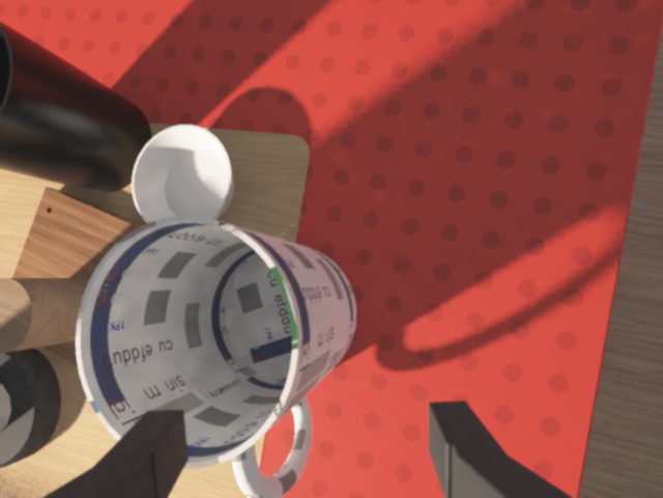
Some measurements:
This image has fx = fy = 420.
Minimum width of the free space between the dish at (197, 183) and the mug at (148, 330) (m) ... 0.03
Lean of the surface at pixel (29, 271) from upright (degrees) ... 90
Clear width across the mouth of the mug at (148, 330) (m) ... 0.09
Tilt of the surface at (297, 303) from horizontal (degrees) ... 89
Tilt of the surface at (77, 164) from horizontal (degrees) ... 89
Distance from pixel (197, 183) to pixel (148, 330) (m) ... 0.12
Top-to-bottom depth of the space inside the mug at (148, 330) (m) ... 0.12
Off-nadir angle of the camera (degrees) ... 14
